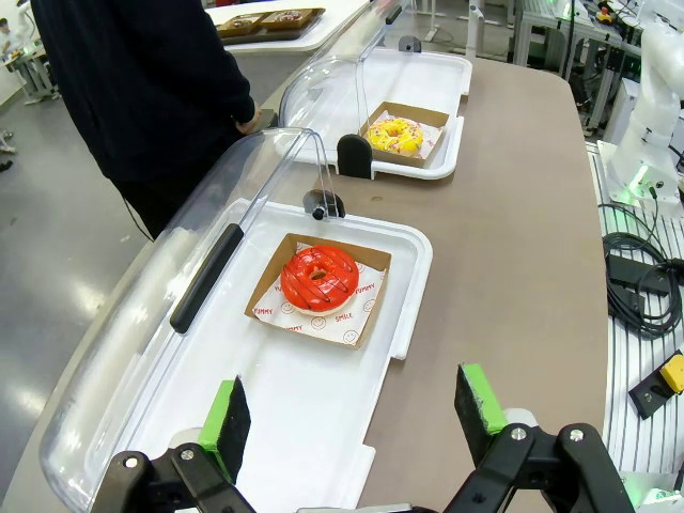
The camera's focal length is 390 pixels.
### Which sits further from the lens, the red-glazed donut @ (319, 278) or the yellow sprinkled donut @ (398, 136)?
the yellow sprinkled donut

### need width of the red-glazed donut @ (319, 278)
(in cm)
9.1 cm

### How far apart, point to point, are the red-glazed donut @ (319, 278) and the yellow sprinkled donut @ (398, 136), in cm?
30.0 cm

